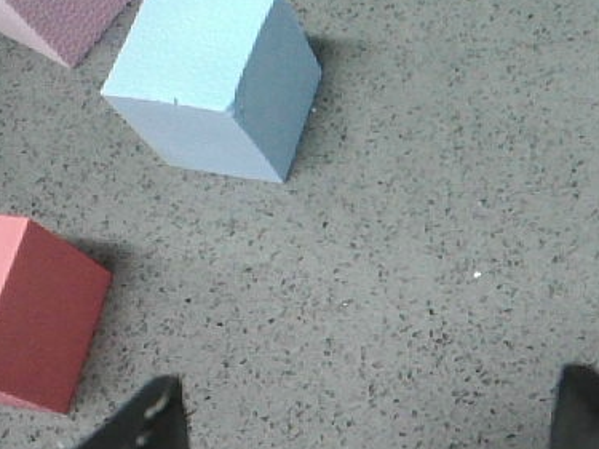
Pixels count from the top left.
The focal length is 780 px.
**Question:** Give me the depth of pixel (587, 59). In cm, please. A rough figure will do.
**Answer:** The depth is 33 centimeters.

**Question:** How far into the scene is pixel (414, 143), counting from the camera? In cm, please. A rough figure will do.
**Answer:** Roughly 34 centimeters.

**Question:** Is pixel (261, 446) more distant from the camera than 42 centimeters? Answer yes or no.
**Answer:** No

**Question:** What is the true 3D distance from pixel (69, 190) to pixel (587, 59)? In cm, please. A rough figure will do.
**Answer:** I get 24 centimeters.

